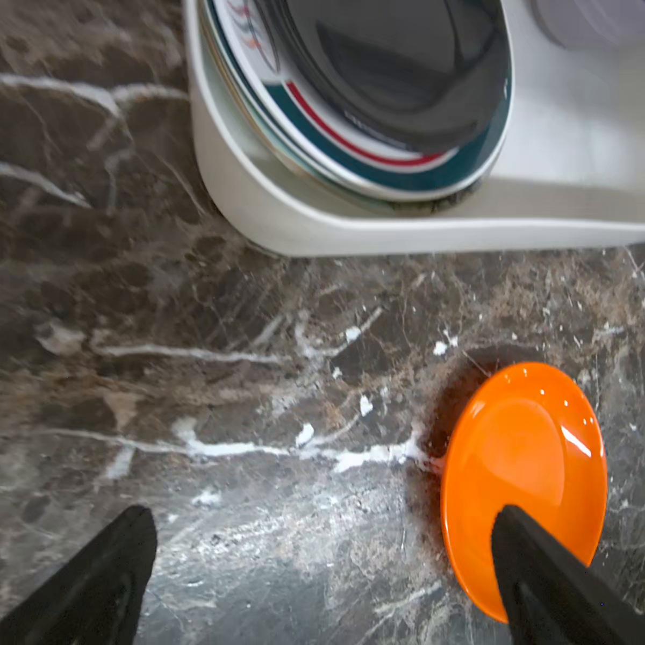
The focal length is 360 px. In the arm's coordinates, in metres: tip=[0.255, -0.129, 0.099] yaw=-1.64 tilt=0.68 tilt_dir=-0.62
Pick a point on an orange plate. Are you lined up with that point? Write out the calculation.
Orange plate: pixel (525, 455)
Going straight down, the gripper lands at: (244, 450)
Error right in the picture: about 0.198 m
Error up in the picture: about -0.021 m
Picture right, in the arm's axes = (cos(yaw), sin(yaw)) = (cos(-1.64), sin(-1.64)) = (-0.069, -0.998)
Picture up, in the arm's axes = (-sin(yaw), cos(yaw)) = (0.998, -0.069)
Move = error right * picture right + error up * picture up = 0.198 * (-0.069, -0.998) + (-0.021) * (0.998, -0.069) = (-0.035, -0.196) m
New position = tip + move = (0.255, -0.129) + (-0.035, -0.196) = (0.220, -0.325) m
Length of the move = sqrt((-0.035)^2 + (-0.196)^2) = 0.199 m
Lined up (within 0.02 m)? 0.199 >= 0.02, so no
